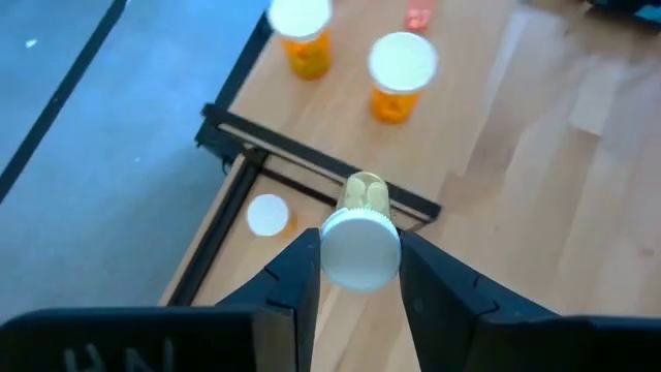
Let me know the depth of the white cap at <362, 247>.
It's 0.100 m away.
